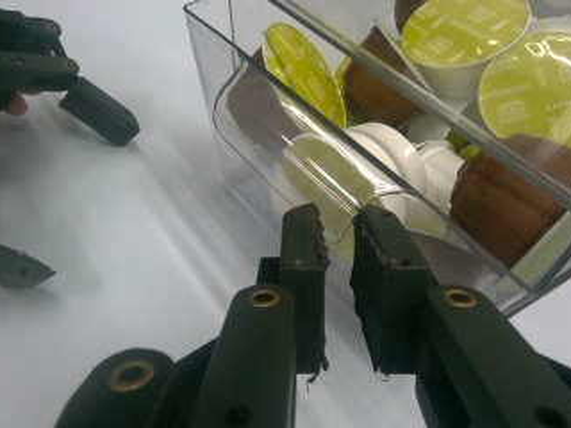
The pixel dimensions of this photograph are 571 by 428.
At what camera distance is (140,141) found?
245 mm

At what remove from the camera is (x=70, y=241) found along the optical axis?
20.6 centimetres

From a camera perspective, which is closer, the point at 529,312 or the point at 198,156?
the point at 529,312

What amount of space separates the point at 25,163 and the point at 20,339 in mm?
109

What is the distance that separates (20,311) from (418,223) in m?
0.186

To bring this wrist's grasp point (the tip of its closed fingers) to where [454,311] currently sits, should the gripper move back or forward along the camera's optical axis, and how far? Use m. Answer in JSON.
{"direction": "back", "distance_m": 0.046}

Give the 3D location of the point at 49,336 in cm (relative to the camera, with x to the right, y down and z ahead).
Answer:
(-10.7, 5.6, 17.9)

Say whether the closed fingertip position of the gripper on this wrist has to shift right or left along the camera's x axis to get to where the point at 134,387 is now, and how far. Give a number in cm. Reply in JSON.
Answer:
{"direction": "left", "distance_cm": 3.5}

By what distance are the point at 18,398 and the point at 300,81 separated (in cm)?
17.5

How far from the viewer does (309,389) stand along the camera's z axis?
0.166 meters

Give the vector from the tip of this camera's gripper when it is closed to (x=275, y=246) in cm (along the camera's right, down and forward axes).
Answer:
(-1.9, 0.9, 9.2)

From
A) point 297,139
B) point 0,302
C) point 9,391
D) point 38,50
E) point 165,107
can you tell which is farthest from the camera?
point 165,107

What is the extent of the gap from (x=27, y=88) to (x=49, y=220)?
0.069 meters

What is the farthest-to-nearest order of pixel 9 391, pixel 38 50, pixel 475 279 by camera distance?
pixel 38 50 → pixel 9 391 → pixel 475 279

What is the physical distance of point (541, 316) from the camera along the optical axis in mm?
184

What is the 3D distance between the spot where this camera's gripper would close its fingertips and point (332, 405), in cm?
8.9

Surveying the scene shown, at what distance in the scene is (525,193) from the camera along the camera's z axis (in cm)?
10.4

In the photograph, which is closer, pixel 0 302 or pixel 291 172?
pixel 291 172

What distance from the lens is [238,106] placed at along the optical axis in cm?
14.5

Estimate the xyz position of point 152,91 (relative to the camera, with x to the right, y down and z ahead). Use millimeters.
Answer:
(-91, -84, 271)

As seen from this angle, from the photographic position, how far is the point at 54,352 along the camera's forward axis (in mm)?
175

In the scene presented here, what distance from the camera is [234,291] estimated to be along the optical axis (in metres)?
0.191

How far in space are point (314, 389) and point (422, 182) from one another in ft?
0.326

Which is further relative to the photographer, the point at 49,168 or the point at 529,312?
the point at 49,168

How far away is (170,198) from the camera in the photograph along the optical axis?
221mm

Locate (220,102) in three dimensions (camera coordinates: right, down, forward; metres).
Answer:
(-0.026, -0.046, 0.159)

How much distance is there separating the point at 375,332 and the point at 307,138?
0.060 m
